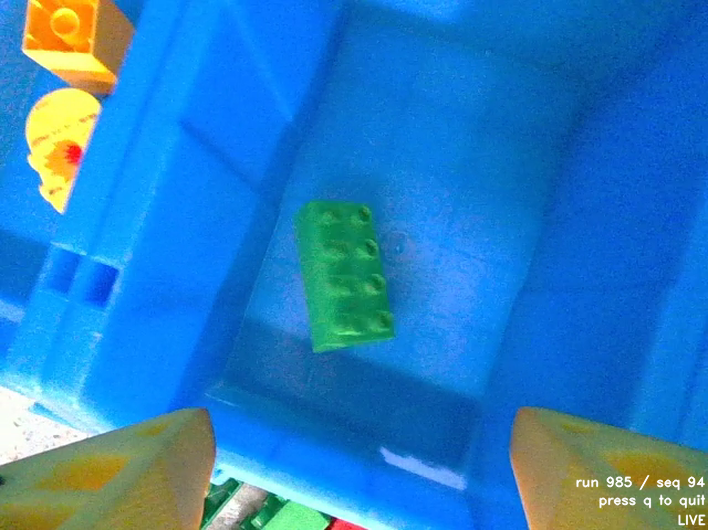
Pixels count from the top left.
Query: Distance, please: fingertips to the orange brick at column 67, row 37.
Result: Around 21.0 centimeters
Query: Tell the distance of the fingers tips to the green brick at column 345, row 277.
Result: Around 10.6 centimeters
